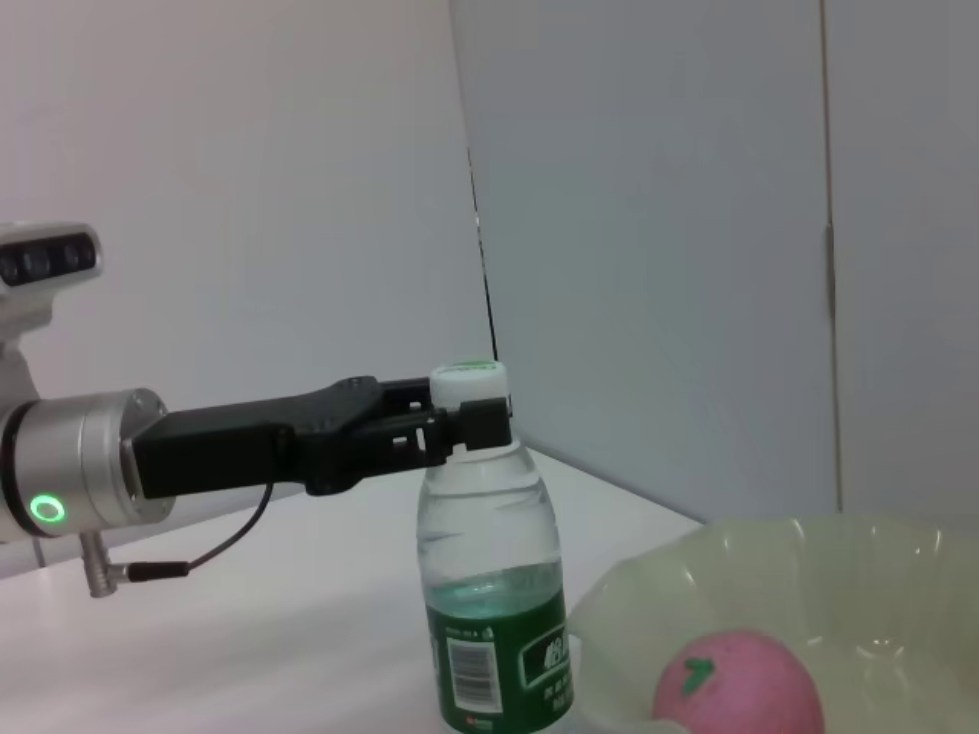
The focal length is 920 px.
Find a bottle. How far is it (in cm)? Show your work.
Location: (490, 598)
Endpoints: (423, 597), (562, 582)
Size in pixels = √((562 - 423)² + (597 - 582)²) = 140 px
True size ≈ 5.7 cm
Depth = focal length × true size / size in pixels = 920 × 5.7 / 140 = 37.5 cm
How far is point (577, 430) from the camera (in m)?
0.754
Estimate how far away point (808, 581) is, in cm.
46.5
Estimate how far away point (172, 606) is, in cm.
60.7
